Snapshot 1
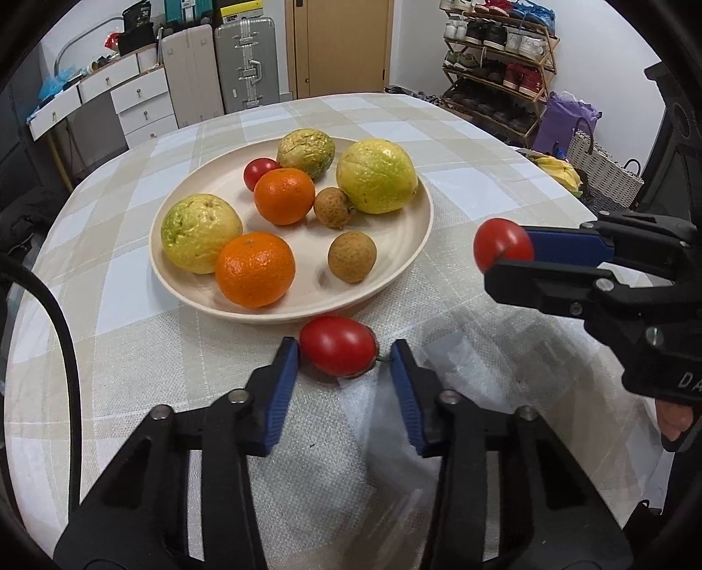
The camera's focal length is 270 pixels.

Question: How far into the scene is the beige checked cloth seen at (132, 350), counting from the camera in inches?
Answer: Its depth is about 6 inches.

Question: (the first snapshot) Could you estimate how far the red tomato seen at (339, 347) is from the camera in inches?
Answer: Approximately 5 inches.

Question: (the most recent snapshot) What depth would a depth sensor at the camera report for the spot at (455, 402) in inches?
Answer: About 3 inches.

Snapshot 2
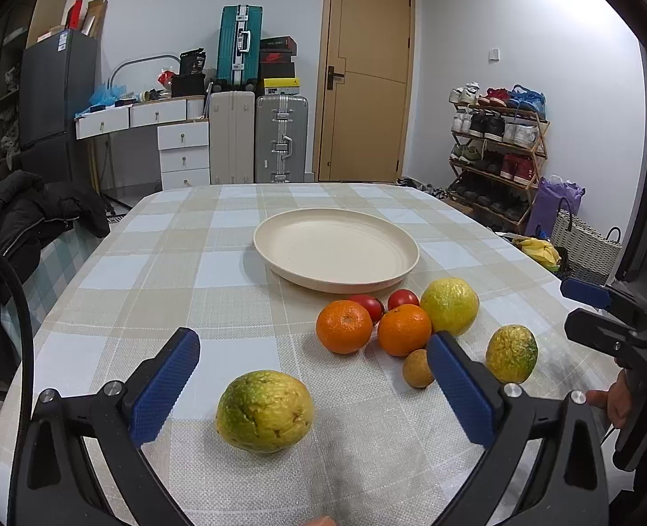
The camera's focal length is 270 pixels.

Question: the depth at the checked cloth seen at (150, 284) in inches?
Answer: Approximately 12 inches.

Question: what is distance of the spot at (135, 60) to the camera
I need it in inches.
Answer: It's about 60 inches away.

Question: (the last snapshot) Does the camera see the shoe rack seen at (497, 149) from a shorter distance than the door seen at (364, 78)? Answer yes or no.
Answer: Yes.

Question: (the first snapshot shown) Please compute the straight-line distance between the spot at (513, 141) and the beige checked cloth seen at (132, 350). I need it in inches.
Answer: Just about 76 inches.

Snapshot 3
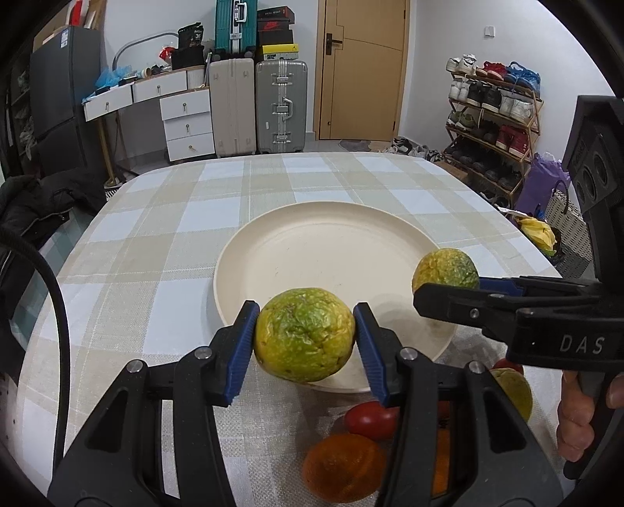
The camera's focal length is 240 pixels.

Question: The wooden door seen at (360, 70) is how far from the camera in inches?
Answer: Close to 84 inches.

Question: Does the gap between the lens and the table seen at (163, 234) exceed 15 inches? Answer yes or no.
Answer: No.

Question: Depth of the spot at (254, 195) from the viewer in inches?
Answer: Roughly 15 inches.

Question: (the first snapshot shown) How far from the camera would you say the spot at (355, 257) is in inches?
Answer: That's 6 inches.

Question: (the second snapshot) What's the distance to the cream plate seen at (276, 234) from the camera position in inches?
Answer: Its depth is about 17 inches.

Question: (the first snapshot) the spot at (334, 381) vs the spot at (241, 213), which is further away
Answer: Looks like the spot at (241, 213).

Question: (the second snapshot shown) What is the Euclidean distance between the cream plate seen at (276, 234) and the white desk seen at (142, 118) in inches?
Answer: They're about 84 inches apart.

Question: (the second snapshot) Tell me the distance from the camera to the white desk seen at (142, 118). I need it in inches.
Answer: The white desk seen at (142, 118) sits about 64 inches away.

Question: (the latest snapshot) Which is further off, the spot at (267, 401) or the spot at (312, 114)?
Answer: The spot at (312, 114) is more distant.

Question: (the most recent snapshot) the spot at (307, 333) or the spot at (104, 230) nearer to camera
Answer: The closer one is the spot at (307, 333).

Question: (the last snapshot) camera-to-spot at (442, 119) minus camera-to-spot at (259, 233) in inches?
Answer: Close to 67 inches.

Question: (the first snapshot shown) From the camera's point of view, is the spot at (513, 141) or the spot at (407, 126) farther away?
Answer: The more distant is the spot at (513, 141).

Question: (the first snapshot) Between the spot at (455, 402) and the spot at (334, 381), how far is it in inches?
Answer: 3 inches or so.

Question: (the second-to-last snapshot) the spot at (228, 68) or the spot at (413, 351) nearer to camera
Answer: The spot at (413, 351) is closer to the camera.

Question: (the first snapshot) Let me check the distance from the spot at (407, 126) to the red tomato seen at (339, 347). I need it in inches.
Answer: approx 16 inches

